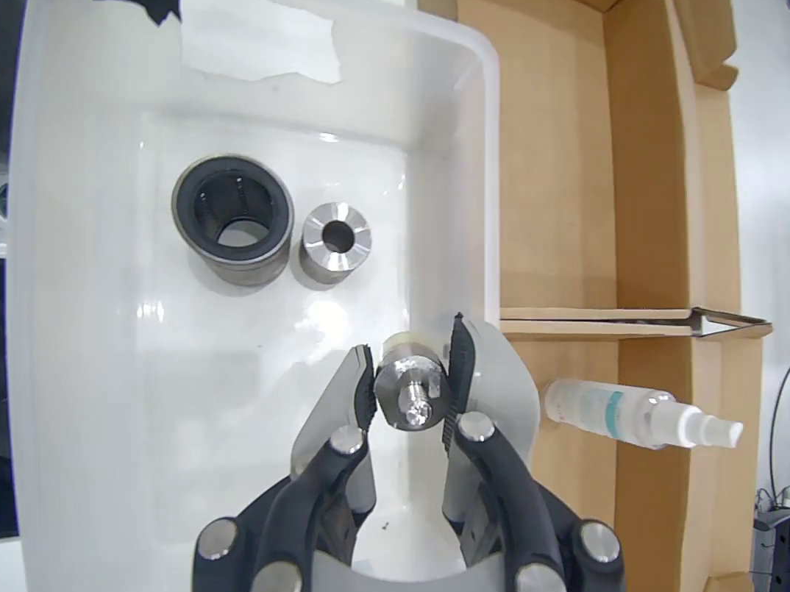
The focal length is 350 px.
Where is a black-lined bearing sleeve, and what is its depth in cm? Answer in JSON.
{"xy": [232, 219], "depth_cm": 21.4}
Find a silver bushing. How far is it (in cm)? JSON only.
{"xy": [335, 243], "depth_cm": 20.8}
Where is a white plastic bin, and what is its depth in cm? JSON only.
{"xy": [481, 194], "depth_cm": 18.1}
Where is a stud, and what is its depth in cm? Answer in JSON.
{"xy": [400, 382], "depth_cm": 11.0}
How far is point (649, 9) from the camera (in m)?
0.29
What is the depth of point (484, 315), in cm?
18.1
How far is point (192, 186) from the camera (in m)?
0.15
